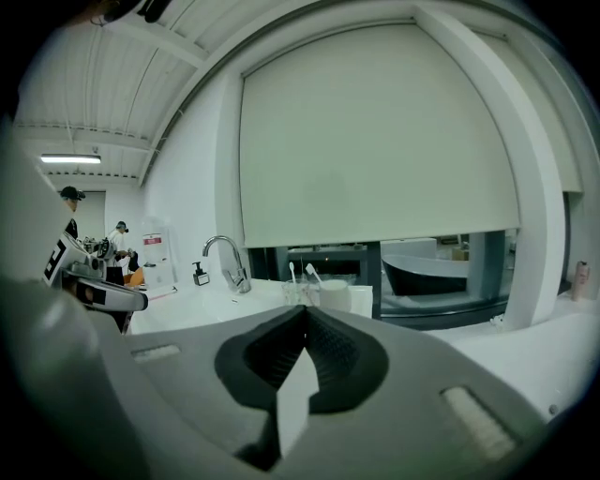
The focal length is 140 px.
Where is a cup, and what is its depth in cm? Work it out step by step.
Pixel: (334, 295)
Edge pixels: (320, 295), (350, 295)
Apparent size = 350 − 320 = 30 px
Physical size ≈ 8.4 cm
Distance from the camera = focal length × physical size ÷ apparent size = 140 × 8.4 ÷ 30 = 39.2 cm
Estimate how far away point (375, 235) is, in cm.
57.0
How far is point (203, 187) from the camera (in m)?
0.808
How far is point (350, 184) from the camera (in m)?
0.602
